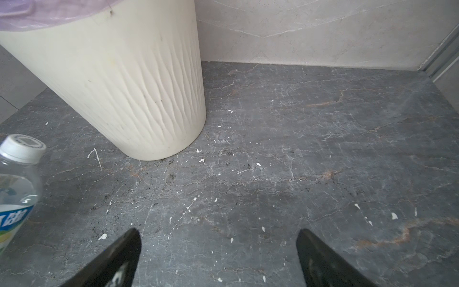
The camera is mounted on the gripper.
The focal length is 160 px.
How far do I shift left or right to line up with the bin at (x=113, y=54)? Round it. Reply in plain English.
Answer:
About 11 cm to the left.
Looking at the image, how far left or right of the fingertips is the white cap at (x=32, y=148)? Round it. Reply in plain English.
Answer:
20 cm to the left, more or less.
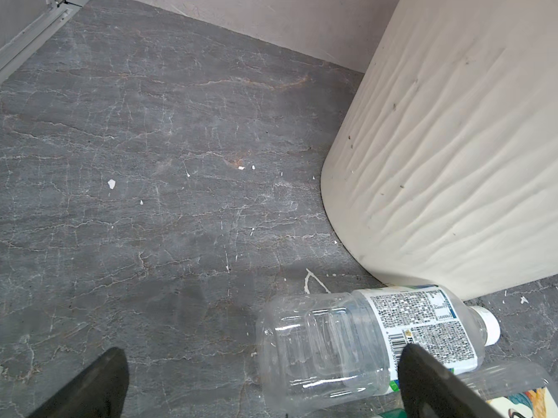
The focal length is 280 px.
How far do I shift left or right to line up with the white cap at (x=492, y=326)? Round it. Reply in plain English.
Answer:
About 19 cm to the right.
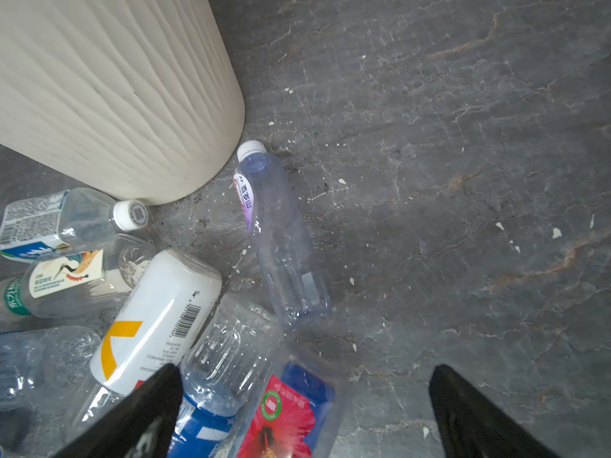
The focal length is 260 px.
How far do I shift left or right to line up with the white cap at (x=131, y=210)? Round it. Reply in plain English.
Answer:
About 18 cm to the left.
